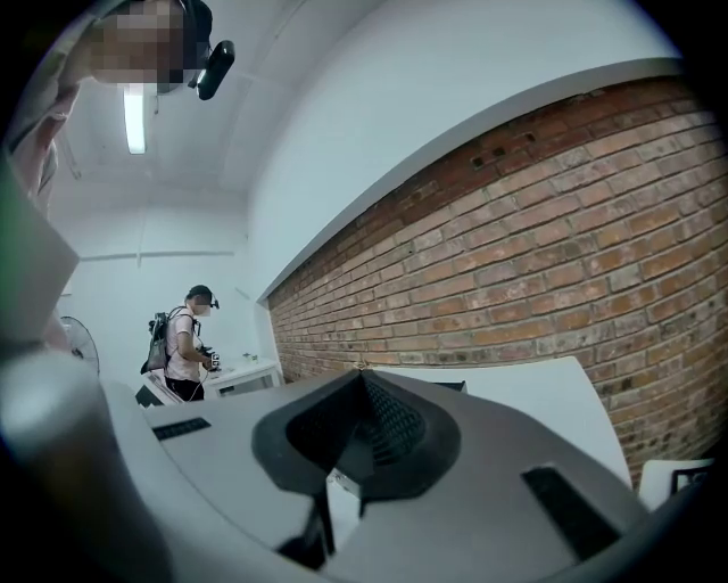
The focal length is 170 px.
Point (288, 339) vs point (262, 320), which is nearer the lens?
Point (288, 339).

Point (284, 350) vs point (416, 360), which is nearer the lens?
Point (416, 360).

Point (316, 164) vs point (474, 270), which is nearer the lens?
Point (474, 270).

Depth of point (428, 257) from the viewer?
56.8 centimeters.

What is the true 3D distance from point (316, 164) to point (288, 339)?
147.7 centimeters.

